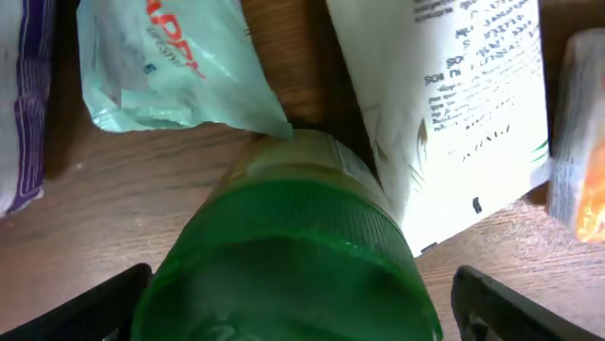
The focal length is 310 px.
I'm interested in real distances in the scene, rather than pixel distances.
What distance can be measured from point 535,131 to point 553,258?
81mm

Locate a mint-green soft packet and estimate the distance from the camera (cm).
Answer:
[170,66], 8.5 cm

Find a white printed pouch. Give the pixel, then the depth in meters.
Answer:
(455, 104), 0.087 meters

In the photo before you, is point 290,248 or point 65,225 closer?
point 290,248

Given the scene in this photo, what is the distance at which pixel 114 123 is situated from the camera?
125 mm

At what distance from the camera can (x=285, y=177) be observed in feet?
0.244

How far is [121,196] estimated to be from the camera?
0.483 feet

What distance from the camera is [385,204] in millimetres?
95

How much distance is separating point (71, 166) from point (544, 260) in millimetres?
232

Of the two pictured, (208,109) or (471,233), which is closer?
(208,109)

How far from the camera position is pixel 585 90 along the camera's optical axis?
0.107 metres

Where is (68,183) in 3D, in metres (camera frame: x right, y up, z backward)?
(-0.111, -0.007, -0.146)

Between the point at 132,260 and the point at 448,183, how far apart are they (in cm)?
15.5

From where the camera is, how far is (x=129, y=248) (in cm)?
15.7

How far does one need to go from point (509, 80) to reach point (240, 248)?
0.089 metres

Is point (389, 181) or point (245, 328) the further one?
point (389, 181)

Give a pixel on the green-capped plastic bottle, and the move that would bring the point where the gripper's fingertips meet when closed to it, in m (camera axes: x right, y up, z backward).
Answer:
[284,256], offset (-0.003, 0.019, 0.038)

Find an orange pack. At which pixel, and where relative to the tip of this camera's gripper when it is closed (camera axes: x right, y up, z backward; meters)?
(581,141), offset (0.102, 0.045, -0.015)

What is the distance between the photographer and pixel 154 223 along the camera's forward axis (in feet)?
0.496

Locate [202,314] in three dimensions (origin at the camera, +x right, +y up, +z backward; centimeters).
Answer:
(-2.0, -2.9, -6.2)

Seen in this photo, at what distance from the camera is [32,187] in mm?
129
